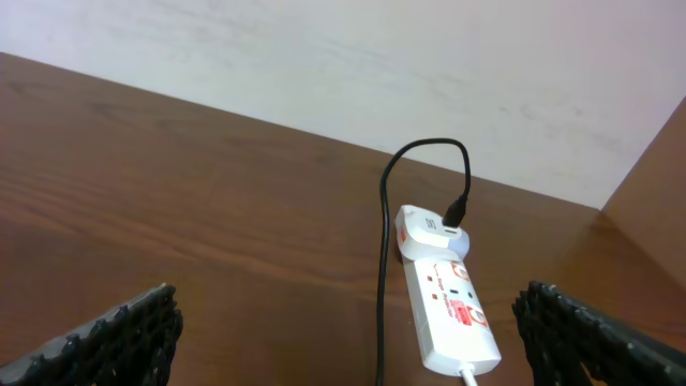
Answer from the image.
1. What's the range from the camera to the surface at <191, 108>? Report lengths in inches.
Approximately 22.9in.
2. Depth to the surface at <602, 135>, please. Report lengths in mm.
Approximately 603mm.
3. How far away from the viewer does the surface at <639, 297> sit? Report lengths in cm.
Approximately 44.2cm.
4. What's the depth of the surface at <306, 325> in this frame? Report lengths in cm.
Approximately 28.6cm.
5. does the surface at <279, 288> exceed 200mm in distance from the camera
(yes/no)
Yes.
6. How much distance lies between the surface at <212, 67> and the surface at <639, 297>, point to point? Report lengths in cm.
Approximately 69.5cm.
